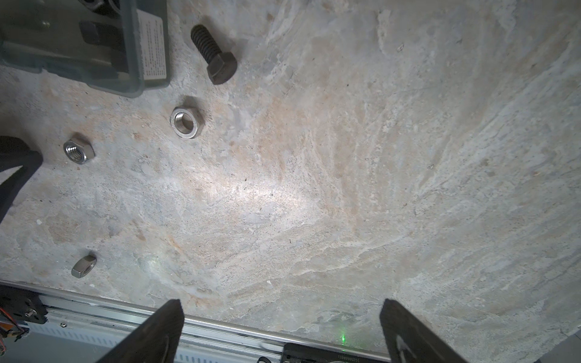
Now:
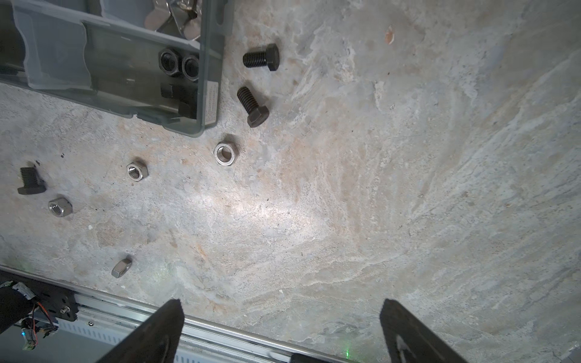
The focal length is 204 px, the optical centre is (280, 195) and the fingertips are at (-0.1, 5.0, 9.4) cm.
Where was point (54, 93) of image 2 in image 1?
out of view
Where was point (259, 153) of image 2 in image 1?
[230, 121]
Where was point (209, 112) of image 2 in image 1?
[151, 62]
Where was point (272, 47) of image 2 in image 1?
out of view
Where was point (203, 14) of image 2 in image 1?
out of view
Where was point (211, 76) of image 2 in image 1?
[145, 4]
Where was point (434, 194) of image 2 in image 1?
[447, 164]
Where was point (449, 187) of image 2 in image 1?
[467, 154]
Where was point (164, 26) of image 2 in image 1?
out of view
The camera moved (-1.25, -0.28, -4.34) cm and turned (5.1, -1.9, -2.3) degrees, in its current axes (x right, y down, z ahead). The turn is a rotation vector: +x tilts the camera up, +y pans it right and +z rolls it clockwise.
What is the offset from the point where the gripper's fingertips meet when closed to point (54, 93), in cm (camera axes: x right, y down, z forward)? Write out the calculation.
In image 1: out of view, so can't triangulate
Estimated depth: about 19.0 cm
Right of the camera: about -21.0 cm
Down from the camera: about -9.0 cm
Offset = (right, down, depth) - fingertips = (-21.0, -9.0, 19.0) - (-0.1, 5.0, 9.4) = (-20.9, -14.0, 9.6) cm
Between the fingers? no
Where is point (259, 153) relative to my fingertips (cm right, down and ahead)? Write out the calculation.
In image 1: (230, 121)
Lens distortion: small
Corrected for the turn = (230, 121) rotated by (-5.1, 1.9, 2.3) degrees = (241, 140)
Parallax in x = 241 - 259 = -18 px
Pixels from centre = 241 - 280 = -39 px
Depth = (focal length * move right - pixels from centre * move ahead) / parallax = (204 * (-1.25) - (-39) * (-4.34)) / (-18) = (-255 - 169.26) / (-18) = -424.26 / (-18) = 23.6 cm
Right of the camera: about -2.4 cm
Down from the camera: about -4.5 cm
Offset = (right, down, depth) - fingertips = (-2.4, -4.5, 23.6) - (-0.1, 5.0, 9.4) = (-2.3, -9.5, 14.2) cm
Between the fingers? no
